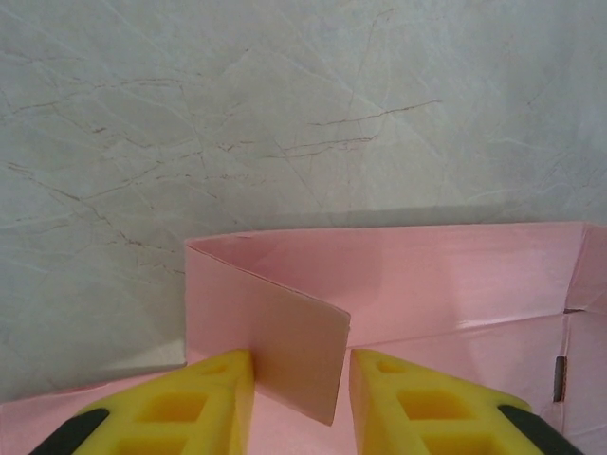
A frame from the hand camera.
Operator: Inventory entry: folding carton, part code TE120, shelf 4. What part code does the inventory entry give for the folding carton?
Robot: TE120
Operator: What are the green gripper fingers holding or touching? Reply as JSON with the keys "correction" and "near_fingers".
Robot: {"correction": "the gripper fingers are yellow with black parts, not green", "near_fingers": "a pink flap"}
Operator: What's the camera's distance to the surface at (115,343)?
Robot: 9.9 centimetres
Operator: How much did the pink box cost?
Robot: The photo doesn't show what it cost, so I can't tell.
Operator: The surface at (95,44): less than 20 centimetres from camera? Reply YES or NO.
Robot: YES
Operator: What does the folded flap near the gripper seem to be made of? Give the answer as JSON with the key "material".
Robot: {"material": "thin cardboard or cardstock"}
